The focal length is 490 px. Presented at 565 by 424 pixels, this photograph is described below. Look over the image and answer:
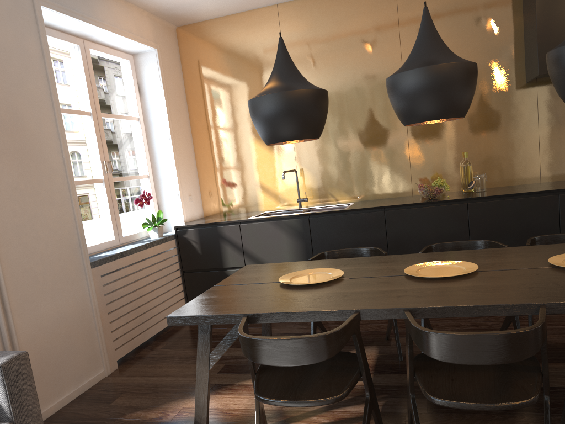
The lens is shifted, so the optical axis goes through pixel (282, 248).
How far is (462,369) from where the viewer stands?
1.97 m

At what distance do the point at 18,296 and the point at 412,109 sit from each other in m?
2.35

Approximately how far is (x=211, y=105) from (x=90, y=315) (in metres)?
2.52

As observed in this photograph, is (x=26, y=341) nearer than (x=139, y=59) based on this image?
Yes

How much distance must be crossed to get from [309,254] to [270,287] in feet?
5.40

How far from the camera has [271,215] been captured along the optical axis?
4.71 m

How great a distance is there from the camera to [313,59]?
454 centimetres

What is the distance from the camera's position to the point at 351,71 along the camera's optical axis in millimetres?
4470

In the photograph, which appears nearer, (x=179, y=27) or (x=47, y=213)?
(x=47, y=213)

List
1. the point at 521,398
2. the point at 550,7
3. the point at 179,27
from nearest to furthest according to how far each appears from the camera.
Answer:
1. the point at 521,398
2. the point at 550,7
3. the point at 179,27

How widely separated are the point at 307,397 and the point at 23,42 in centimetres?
268

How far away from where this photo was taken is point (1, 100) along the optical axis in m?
2.77

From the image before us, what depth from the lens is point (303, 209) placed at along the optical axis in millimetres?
4622

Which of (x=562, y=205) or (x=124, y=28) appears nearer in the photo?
(x=562, y=205)

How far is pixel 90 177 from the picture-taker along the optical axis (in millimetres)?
46182

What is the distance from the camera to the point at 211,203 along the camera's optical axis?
201 inches

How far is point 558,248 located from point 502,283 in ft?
2.51

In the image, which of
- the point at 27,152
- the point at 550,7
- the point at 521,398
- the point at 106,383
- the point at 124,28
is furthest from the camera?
the point at 124,28

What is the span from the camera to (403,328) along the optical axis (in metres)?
3.65

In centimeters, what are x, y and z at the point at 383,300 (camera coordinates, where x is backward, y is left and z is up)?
(-208, -43, -22)

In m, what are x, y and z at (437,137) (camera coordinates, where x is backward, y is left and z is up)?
(-4.37, -1.39, 0.99)

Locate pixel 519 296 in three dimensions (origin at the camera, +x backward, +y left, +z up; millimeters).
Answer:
(-1908, -927, -188)

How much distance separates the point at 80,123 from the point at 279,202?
152 ft
